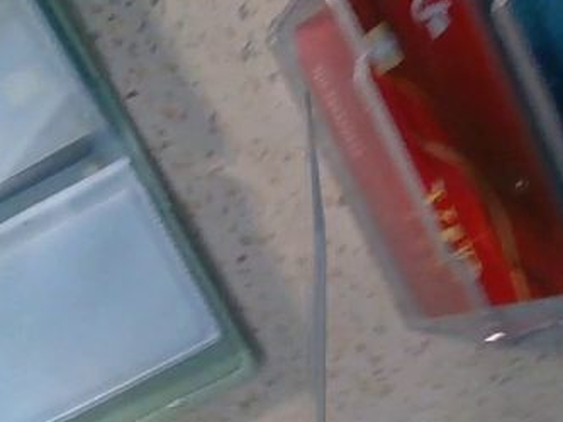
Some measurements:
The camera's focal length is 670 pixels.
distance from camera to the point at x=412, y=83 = 17 centimetres
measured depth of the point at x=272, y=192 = 21 centimetres
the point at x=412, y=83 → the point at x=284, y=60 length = 5 centimetres
